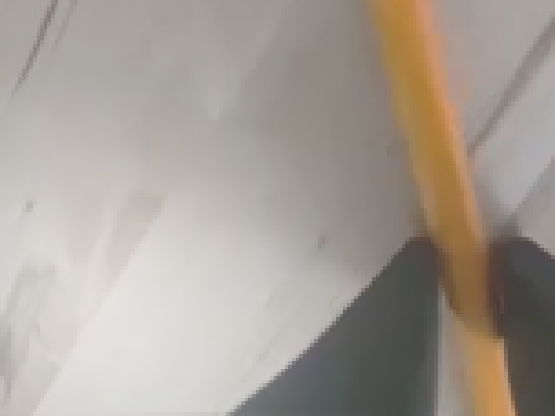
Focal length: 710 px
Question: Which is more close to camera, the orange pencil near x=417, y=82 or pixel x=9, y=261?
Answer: orange pencil near x=417, y=82

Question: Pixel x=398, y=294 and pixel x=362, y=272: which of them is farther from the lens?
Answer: pixel x=362, y=272

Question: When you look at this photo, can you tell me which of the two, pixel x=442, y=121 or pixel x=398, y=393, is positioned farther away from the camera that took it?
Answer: pixel x=442, y=121

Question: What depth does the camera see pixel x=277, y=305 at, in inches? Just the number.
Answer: 4.3

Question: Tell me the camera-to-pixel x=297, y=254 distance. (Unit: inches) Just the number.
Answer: 4.2

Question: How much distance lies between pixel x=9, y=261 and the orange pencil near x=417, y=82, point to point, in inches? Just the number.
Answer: 2.6

